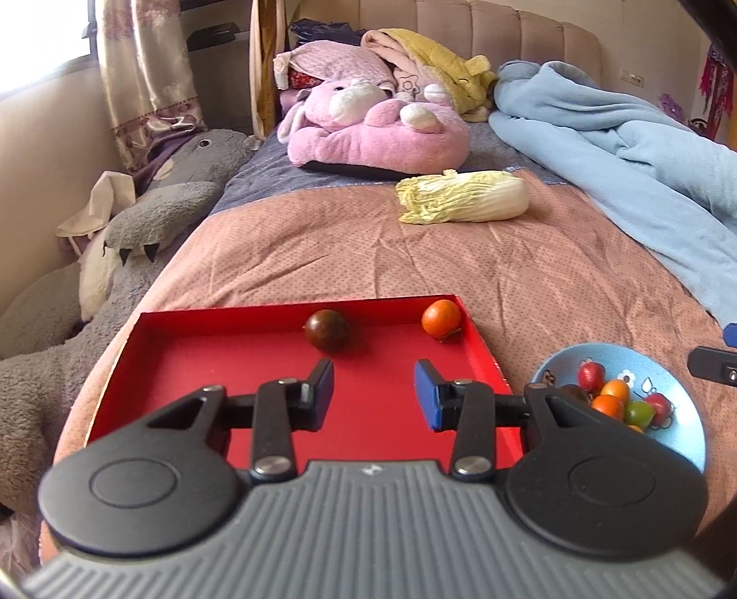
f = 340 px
Question: Estimate the camera's range to the shallow red tray at (258, 364). Round it. Reply in plain English.
Answer: Approximately 30 cm.

Question: Tell me the distance between the camera and point (283, 42). Round it. Reply in plain English.
Answer: It's 109 cm away.

Question: Find the depth of point (377, 180). Round it. Reply in plain English.
Answer: The depth is 60 cm.

Question: Tell me the distance from the viewpoint to point (336, 126). Round it. Reply in plain English.
Answer: It's about 62 cm away.

Question: What's the as-the-crow-flies distance from point (445, 368) to point (336, 126)? Round it. Reply in plain English.
Answer: roughly 52 cm

Question: What's the 3D distance point (375, 150) to the shallow red tray at (258, 364)? Round it. Reply in plain English.
Answer: Straight line: 42 cm.

